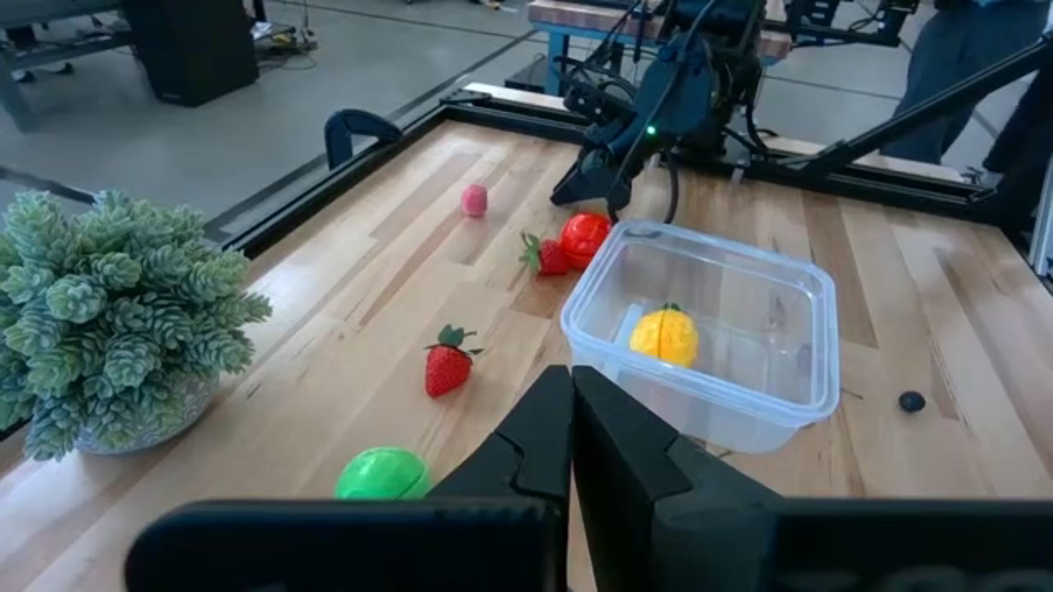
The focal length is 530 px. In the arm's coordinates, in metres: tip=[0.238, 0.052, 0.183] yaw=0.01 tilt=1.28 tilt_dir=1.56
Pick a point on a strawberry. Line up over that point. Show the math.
Strawberry: at (448, 370)
Where the gripper would land: below the image
Gap right in the image: about -0.056 m
Gap up in the image: about 0.188 m
Image right, in the arm's axes = (cos(yaw), sin(yaw)) = (cos(0.01), sin(0.01)) = (1.000, 0.010)
Image up, in the arm's axes = (-sin(yaw), cos(yaw)) = (-0.010, 1.000)
Move = gap right * image right + gap up * image up = -0.056 * (1.000, 0.010) + 0.188 * (-0.010, 1.000) = (-0.058, 0.187) m
New position = tip + move = (0.238, 0.052) + (-0.058, 0.187) = (0.180, 0.239) m
Length of the move = sqrt((-0.058)^2 + 0.187^2) = 0.196 m
Lined up to begin with (within 0.02 m)? 0.196 >= 0.02, so no
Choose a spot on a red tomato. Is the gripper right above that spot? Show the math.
Red tomato: at (586, 229)
Where the gripper would land: below the image
Gap right in the image: about 0.051 m
Gap up in the image: about 0.354 m
Image right, in the arm's axes = (cos(yaw), sin(yaw)) = (cos(0.01), sin(0.01)) = (1.000, 0.010)
Image up, in the arm's axes = (-sin(yaw), cos(yaw)) = (-0.010, 1.000)
Move = gap right * image right + gap up * image up = 0.051 * (1.000, 0.010) + 0.354 * (-0.010, 1.000) = (0.047, 0.355) m
New position = tip + move = (0.238, 0.052) + (0.047, 0.355) = (0.285, 0.407) m
Length of the move = sqrt(0.047^2 + 0.355^2) = 0.358 m
Lined up (within 0.02 m)? 0.358 >= 0.02, so no
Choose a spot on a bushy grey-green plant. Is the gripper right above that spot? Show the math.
Bushy grey-green plant: at (125, 305)
Where the gripper would land: below the image
Gap right in the image: about -0.202 m
Gap up in the image: about 0.127 m
Image right, in the arm's axes = (cos(yaw), sin(yaw)) = (cos(0.01), sin(0.01)) = (1.000, 0.010)
Image up, in the arm's axes = (-sin(yaw), cos(yaw)) = (-0.010, 1.000)
Move = gap right * image right + gap up * image up = -0.202 * (1.000, 0.010) + 0.127 * (-0.010, 1.000) = (-0.203, 0.125) m
New position = tip + move = (0.238, 0.052) + (-0.203, 0.125) = (0.035, 0.177) m
Length of the move = sqrt((-0.203)^2 + 0.125^2) = 0.238 m
Lined up (within 0.02 m)? 0.238 >= 0.02, so no
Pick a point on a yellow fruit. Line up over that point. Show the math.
Yellow fruit: at (663, 339)
Where the gripper would land: below the image
Gap right in the image: about 0.094 m
Gap up in the image: about 0.210 m
Image right, in the arm's axes = (cos(yaw), sin(yaw)) = (cos(0.01), sin(0.01)) = (1.000, 0.010)
Image up, in the arm's axes = (-sin(yaw), cos(yaw)) = (-0.010, 1.000)
Move = gap right * image right + gap up * image up = 0.094 * (1.000, 0.010) + 0.210 * (-0.010, 1.000) = (0.092, 0.211) m
New position = tip + move = (0.238, 0.052) + (0.092, 0.211) = (0.330, 0.263) m
Length of the move = sqrt(0.092^2 + 0.211^2) = 0.230 m
Lined up to begin with (within 0.02 m)? 0.230 >= 0.02, so no
